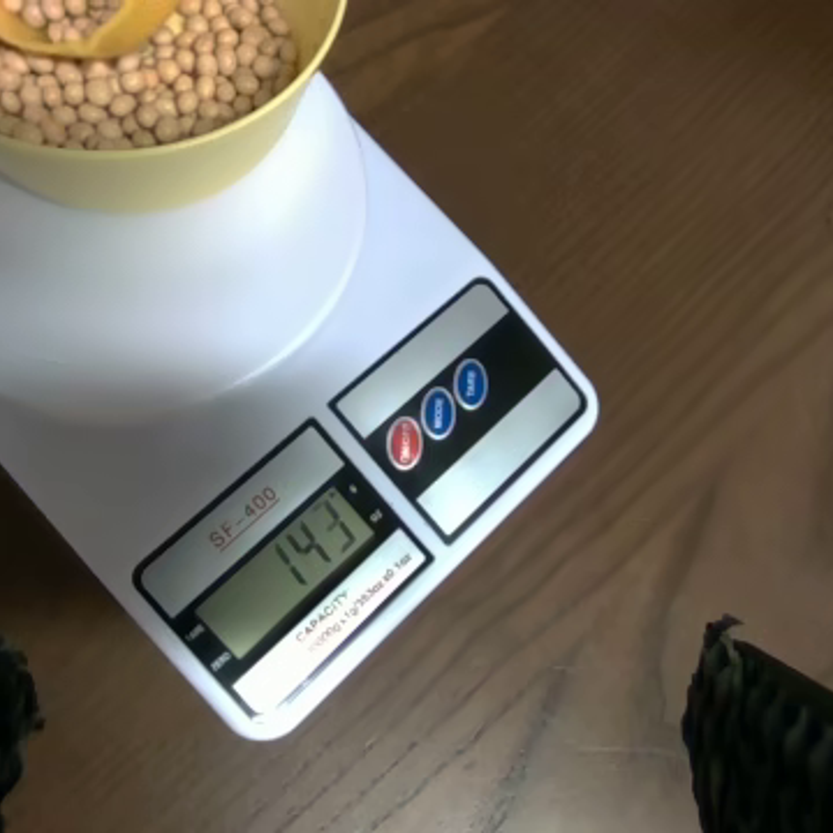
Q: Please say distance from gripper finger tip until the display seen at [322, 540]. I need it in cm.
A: 12.2
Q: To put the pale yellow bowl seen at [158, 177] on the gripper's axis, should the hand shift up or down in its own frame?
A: up
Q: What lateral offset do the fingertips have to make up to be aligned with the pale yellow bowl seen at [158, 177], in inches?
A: 1.9 to the left
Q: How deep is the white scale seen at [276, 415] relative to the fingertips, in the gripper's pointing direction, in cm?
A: 12.7
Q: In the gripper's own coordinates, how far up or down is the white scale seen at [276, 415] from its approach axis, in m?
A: 0.024 down
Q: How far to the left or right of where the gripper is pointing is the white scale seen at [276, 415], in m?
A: 0.026 to the left
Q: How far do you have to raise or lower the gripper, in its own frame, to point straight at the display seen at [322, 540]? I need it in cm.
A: 5.5 down
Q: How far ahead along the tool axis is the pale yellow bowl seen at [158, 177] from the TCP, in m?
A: 0.108
